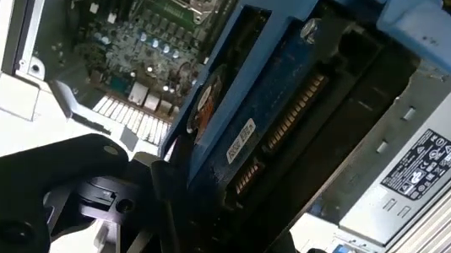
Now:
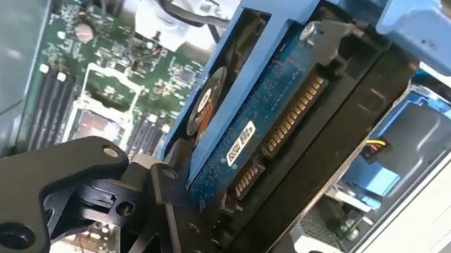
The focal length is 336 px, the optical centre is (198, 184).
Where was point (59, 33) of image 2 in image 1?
out of view
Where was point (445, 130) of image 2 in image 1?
out of view
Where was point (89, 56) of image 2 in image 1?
out of view
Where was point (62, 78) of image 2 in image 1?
out of view
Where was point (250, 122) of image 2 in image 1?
moved
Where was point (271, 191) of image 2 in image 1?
moved
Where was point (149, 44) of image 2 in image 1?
out of view
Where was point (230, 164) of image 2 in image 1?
moved
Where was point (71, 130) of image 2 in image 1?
out of view
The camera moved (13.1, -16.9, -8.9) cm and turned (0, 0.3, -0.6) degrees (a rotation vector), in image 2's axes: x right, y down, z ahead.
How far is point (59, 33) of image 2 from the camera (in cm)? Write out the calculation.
Match in image 1: out of view, so can't triangulate
Depth ≈ 39.2 cm
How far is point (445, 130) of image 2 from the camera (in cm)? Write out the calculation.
Match in image 1: out of view, so can't triangulate
Depth ≈ 32.0 cm
